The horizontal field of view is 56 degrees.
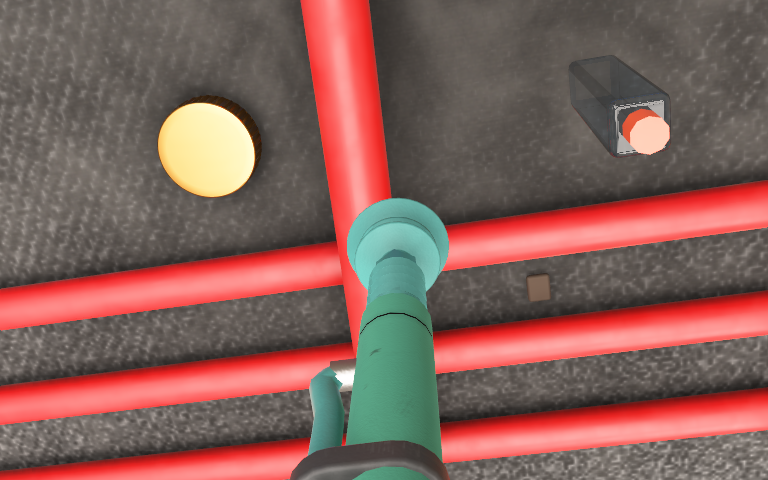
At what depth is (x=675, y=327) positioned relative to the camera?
41.7 cm

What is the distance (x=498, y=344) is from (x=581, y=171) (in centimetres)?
11.3

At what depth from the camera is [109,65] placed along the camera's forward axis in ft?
1.305

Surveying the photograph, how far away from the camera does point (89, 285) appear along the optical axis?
433 millimetres

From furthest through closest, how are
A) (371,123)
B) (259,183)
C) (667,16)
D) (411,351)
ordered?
(259,183) → (667,16) → (371,123) → (411,351)

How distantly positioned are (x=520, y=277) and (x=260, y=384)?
17.4 centimetres

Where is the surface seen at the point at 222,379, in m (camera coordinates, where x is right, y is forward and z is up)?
(-0.101, 0.450, -0.087)

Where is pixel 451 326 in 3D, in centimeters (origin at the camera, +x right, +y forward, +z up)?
(4.3, 45.4, -5.5)

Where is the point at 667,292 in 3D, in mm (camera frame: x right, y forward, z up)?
(172, 436, -32)

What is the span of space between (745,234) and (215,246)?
31.4cm

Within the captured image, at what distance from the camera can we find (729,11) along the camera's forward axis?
36.9cm

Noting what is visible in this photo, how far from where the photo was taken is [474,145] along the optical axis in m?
0.405

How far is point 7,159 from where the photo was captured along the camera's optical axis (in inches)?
16.69

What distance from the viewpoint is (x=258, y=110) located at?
1.325 ft

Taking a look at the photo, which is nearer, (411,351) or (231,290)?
(411,351)

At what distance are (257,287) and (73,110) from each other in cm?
14.5

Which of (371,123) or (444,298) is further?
(444,298)

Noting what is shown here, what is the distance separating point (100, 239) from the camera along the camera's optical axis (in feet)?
1.450

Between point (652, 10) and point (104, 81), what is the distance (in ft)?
0.978

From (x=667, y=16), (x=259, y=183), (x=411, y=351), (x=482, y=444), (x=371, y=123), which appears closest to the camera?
(x=411, y=351)

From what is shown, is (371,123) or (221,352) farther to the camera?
(221,352)

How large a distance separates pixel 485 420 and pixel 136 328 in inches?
9.25

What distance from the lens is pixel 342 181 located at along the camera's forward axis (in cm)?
35.8
